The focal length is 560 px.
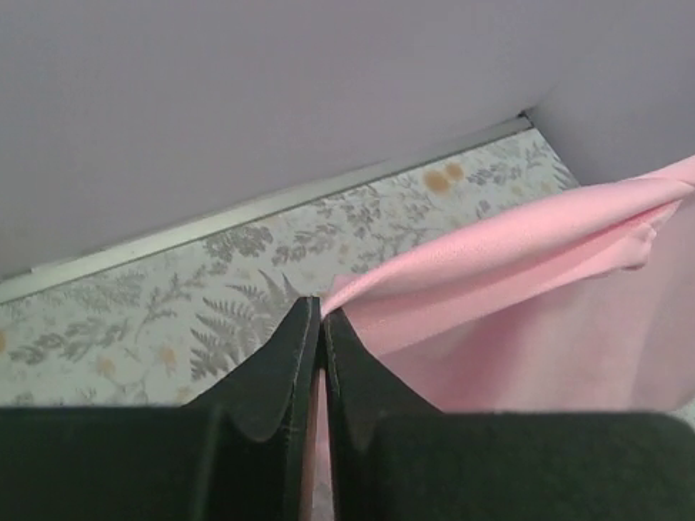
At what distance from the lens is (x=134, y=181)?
20.55 inches

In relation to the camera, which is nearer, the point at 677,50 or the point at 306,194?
the point at 306,194

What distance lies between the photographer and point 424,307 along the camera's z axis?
16.5cm

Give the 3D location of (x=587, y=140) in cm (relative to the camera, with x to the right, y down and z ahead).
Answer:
(38.6, -19.4, 91.0)

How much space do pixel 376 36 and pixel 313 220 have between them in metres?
0.240

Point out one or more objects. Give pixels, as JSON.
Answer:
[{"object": "pink cloth", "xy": [548, 283]}]

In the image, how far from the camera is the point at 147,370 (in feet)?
1.768

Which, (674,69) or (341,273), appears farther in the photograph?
(674,69)

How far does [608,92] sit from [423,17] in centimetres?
44.9

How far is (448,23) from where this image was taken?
576 mm

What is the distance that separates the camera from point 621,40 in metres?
0.814

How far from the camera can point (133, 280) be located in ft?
1.890

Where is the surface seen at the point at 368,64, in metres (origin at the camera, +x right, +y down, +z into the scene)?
(0.021, -0.199, 0.564)

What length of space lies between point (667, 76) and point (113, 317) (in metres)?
0.783

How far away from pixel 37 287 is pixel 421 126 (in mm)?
507

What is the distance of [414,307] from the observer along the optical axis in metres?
0.163

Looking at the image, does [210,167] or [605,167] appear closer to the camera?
[210,167]

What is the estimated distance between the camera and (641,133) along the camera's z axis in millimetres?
839
